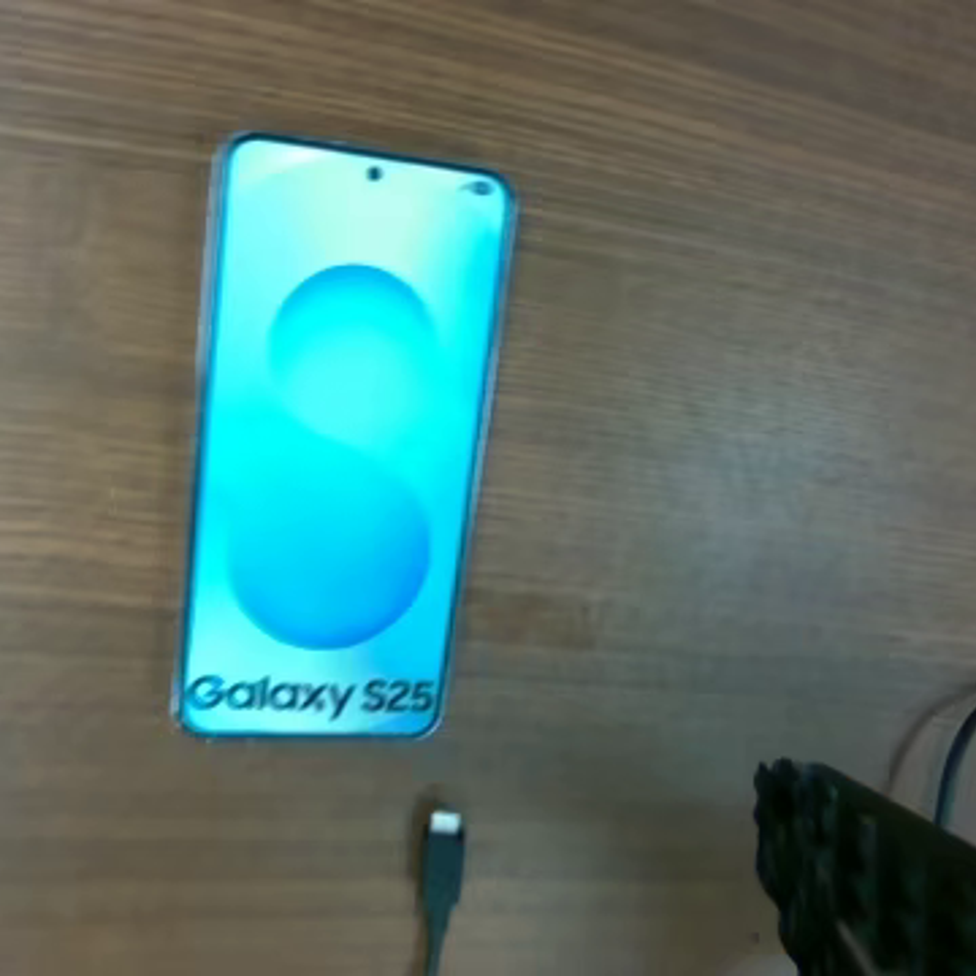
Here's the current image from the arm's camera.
the phone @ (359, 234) forward separation from fingertips along the gripper's axis:
138 mm
finger alignment to the phone:
2 mm left and 36 mm up
